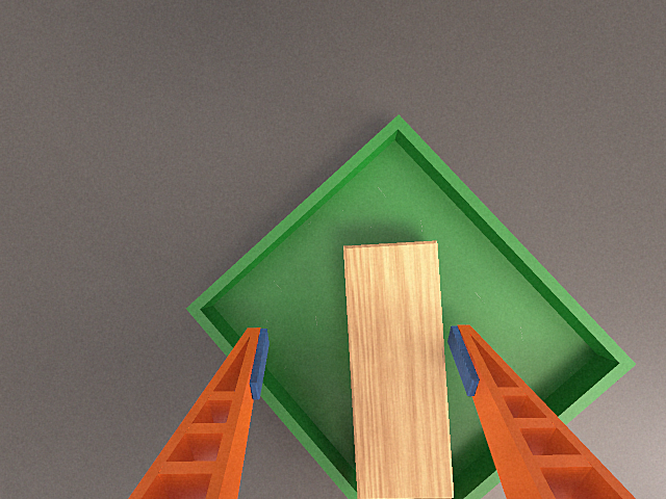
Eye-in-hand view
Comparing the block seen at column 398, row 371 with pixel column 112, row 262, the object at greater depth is pixel column 112, row 262.
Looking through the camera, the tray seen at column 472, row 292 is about 14.1 centimetres away.
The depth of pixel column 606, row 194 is 14.1 centimetres.
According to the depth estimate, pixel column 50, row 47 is 15.8 centimetres from the camera.
